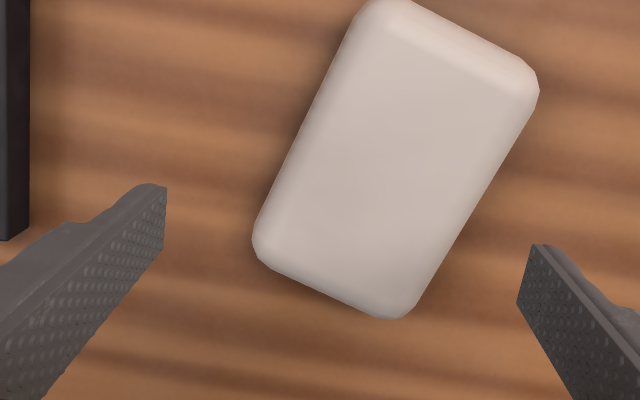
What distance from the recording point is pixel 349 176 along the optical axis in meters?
0.26

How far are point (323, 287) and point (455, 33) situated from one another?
0.13 metres

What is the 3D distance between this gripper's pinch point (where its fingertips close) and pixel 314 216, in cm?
5.8

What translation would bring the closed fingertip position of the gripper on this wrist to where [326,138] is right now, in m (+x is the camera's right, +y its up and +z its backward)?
(-0.006, 0.043, -0.046)

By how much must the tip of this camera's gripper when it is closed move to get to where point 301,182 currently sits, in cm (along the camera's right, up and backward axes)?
(-1.7, 2.4, -5.3)

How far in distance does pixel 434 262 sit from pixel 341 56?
10.3cm

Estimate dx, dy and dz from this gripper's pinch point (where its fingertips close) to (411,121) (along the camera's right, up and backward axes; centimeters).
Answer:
(3.0, 5.0, -4.1)

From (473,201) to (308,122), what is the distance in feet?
0.27

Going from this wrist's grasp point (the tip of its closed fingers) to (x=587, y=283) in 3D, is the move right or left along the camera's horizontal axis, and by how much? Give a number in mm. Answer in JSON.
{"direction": "right", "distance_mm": 71}

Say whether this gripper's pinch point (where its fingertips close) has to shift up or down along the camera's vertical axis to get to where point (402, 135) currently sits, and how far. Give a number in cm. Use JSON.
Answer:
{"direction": "up", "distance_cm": 4.4}

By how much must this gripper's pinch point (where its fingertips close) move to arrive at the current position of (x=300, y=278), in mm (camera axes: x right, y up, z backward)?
(-18, -21, -70)

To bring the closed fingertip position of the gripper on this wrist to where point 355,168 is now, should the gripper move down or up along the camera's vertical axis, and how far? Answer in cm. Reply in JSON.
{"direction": "up", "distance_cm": 3.0}

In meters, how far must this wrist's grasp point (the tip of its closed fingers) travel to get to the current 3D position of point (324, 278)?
0.07

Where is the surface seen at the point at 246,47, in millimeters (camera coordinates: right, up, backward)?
(-35, 72, -275)

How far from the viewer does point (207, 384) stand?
333mm

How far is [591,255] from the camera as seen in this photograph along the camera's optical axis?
299mm

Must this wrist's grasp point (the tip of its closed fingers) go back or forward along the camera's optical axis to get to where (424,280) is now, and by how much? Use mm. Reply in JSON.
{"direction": "forward", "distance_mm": 67}

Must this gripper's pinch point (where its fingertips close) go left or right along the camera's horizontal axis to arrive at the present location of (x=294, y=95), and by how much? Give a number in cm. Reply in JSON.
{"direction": "left", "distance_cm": 2.1}

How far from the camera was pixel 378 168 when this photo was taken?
255 mm

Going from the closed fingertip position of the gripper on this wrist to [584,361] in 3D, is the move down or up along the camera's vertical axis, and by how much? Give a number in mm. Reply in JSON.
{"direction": "down", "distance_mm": 26}
